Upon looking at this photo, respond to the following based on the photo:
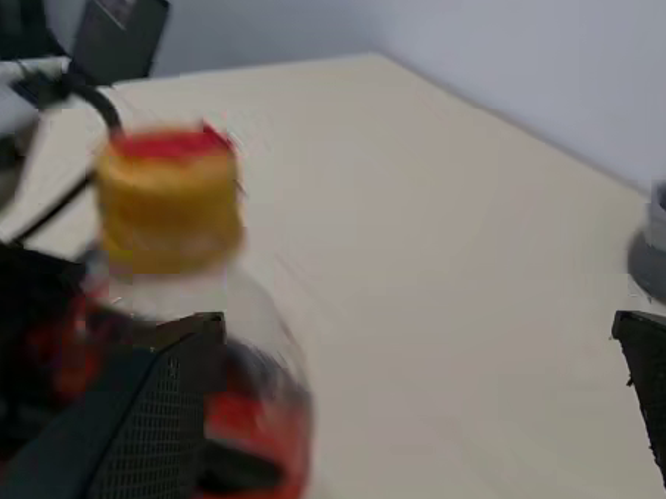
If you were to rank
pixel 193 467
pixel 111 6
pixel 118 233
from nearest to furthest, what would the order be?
pixel 193 467
pixel 118 233
pixel 111 6

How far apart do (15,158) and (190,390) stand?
88mm

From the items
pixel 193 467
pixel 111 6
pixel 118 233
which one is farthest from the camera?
pixel 111 6

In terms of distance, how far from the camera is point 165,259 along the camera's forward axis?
0.12m

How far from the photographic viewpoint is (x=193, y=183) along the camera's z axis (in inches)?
4.28

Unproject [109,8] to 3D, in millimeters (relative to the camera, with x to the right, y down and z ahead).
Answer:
(-338, -368, 911)

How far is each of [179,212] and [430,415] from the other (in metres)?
0.25

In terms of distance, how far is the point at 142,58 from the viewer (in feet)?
2.76

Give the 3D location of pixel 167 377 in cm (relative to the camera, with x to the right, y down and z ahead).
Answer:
(-2.2, 1.7, 7.8)

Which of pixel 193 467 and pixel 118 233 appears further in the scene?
pixel 118 233

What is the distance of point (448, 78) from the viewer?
769mm

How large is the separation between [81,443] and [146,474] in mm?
11

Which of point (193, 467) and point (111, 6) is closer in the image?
point (193, 467)

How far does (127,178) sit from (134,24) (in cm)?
85.1

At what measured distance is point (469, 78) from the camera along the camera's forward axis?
2.436 ft

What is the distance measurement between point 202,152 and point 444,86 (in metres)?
0.71

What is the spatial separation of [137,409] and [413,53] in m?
0.81

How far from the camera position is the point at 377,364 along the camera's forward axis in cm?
34.8

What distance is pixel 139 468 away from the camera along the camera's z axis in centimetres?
6.8

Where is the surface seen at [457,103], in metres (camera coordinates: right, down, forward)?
(0.159, -0.183, 0.730)

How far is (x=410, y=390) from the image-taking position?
33.3 centimetres

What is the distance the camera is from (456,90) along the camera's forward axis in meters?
0.76
